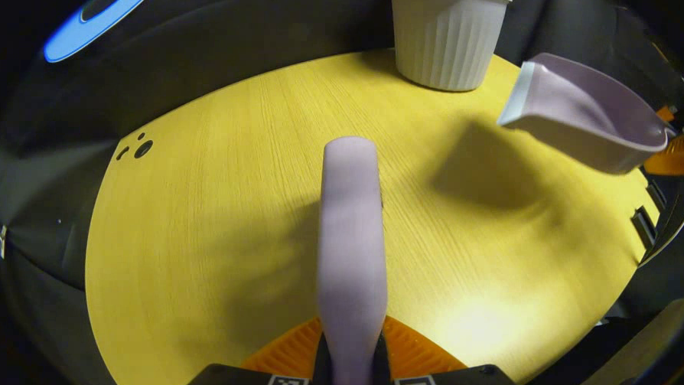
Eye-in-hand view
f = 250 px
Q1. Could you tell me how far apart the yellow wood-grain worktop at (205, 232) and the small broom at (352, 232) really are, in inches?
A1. approx. 7.9 inches

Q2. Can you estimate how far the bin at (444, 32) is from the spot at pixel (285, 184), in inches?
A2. approx. 12.8 inches

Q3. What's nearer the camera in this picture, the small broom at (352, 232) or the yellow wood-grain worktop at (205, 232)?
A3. the small broom

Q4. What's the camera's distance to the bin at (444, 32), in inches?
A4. approx. 10.1 inches

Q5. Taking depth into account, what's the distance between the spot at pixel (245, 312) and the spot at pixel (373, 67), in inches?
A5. approx. 19.3 inches

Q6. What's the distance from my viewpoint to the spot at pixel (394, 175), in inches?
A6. approx. 10.1 inches

